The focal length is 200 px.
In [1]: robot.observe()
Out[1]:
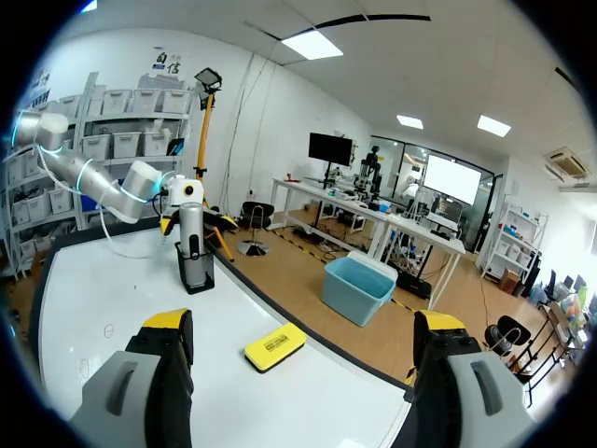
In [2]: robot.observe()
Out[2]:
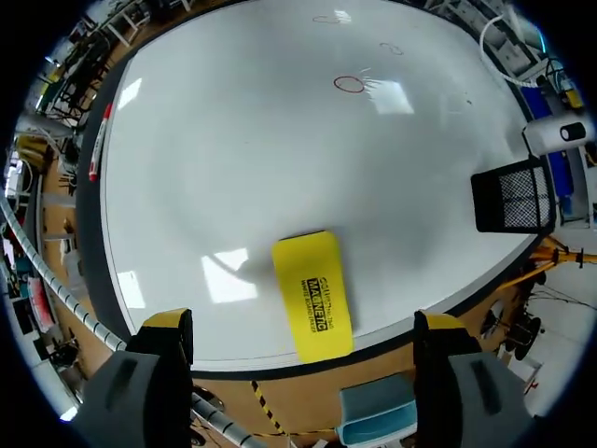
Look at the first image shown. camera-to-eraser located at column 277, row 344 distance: 0.28 meters
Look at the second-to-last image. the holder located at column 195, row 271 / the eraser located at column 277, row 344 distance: 0.23 meters
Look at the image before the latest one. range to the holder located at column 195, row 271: 0.37 meters
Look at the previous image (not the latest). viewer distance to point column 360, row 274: 1.64 meters
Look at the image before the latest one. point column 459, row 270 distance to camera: 2.62 meters
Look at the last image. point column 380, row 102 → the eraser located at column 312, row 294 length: 0.20 meters
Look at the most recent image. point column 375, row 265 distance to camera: 0.17 meters
